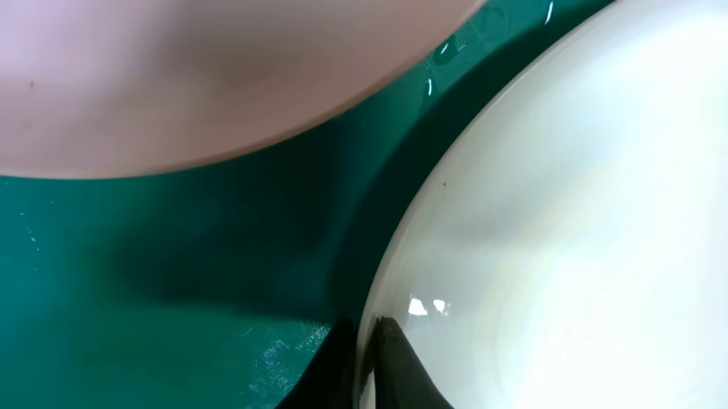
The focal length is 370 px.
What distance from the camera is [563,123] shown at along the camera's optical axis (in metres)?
0.087

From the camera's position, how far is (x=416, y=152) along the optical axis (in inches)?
3.44

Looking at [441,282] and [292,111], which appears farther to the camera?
[441,282]

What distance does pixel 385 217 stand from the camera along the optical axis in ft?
0.303

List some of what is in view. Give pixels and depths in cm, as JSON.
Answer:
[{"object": "plate", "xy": [569, 228], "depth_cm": 9.7}]

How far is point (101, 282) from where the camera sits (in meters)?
0.093

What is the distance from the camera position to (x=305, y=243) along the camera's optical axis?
0.310ft

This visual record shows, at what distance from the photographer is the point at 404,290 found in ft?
0.313

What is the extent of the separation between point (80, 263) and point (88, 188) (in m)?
0.020

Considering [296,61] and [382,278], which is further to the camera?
[382,278]

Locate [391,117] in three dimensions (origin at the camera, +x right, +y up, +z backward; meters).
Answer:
(0.006, 0.020, -0.085)

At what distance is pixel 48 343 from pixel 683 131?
0.171m

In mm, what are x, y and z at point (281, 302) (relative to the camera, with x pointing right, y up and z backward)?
(-23, -26, -99)

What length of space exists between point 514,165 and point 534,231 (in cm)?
1.9

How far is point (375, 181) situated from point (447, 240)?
0.93 inches

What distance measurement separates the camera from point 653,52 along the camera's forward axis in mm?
84

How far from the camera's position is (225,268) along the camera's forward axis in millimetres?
95

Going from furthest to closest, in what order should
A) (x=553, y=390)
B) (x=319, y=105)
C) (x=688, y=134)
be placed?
(x=553, y=390), (x=688, y=134), (x=319, y=105)
